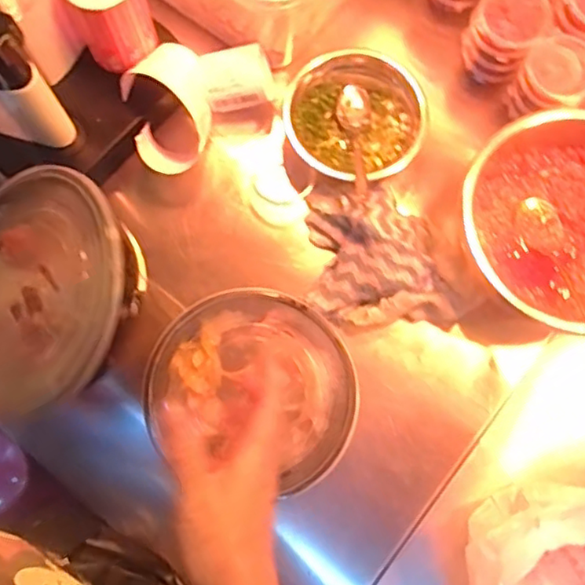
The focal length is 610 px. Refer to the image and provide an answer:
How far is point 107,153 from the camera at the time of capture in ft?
1.95

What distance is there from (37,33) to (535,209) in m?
0.48

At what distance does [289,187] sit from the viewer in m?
0.61

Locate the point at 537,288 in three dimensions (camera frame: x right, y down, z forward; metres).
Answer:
(0.222, -0.003, 0.558)

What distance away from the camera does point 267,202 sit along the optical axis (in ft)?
1.99

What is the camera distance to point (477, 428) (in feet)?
1.85

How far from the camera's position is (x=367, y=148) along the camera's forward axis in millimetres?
608

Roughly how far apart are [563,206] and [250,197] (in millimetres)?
296

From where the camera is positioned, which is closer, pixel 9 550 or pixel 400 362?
pixel 9 550

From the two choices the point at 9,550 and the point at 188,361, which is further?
the point at 188,361

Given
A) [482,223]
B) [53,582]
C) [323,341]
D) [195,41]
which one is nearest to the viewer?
[53,582]

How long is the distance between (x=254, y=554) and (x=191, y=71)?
0.43 m

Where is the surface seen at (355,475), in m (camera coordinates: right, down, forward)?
(0.058, 0.168, 0.563)

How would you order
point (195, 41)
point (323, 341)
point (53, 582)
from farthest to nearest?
point (195, 41)
point (323, 341)
point (53, 582)

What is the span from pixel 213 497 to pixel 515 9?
515 mm

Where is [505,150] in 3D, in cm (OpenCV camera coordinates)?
(20.3, -13.6, 58.8)

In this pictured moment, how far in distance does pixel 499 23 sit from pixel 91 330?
1.539 feet

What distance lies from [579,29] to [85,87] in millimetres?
477

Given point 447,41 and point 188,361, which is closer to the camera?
point 188,361

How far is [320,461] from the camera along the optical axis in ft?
1.59

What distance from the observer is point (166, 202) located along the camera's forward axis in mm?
619

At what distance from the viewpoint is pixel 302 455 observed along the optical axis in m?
0.49

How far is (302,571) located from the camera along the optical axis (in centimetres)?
54.2
